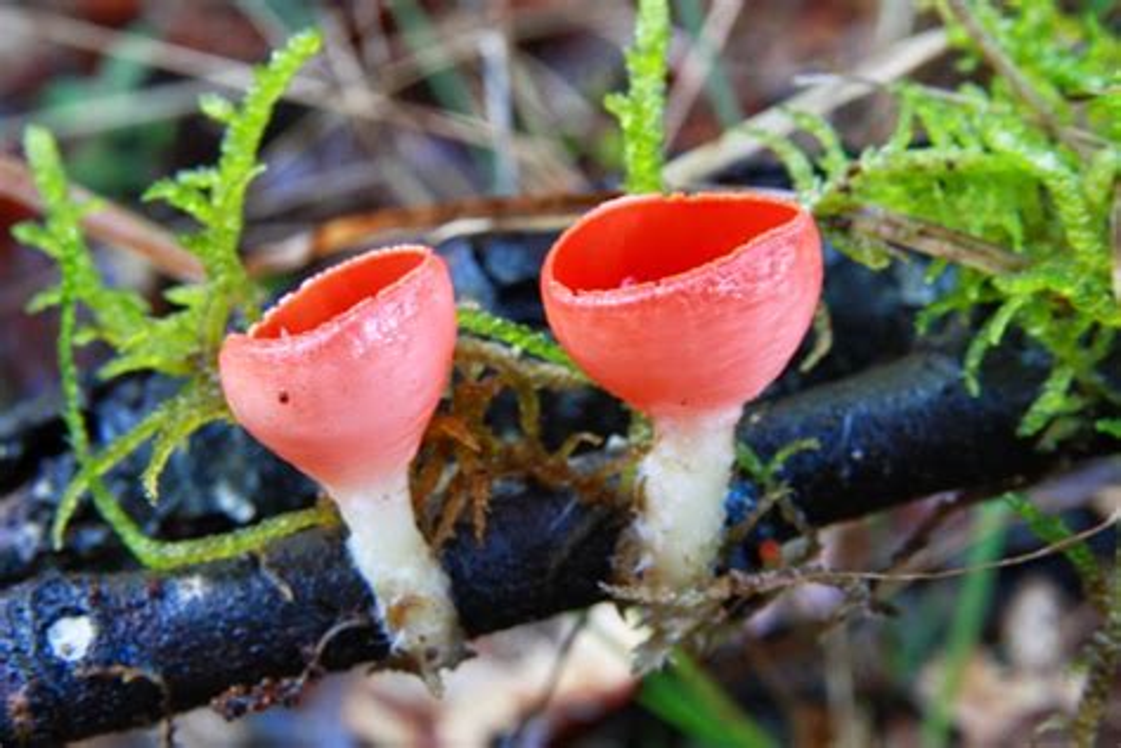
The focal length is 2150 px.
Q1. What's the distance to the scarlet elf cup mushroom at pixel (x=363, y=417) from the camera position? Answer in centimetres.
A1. 20.3 cm

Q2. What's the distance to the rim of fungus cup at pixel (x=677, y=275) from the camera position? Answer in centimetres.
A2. 20.2 cm

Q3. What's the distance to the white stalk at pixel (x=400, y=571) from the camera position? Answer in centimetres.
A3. 22.4 cm

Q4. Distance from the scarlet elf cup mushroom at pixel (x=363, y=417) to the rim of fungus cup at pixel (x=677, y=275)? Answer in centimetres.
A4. 3.3 cm

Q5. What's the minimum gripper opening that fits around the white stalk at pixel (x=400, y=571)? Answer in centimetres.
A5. 0.7 cm

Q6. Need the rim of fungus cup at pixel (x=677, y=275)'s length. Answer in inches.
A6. 1.0 in

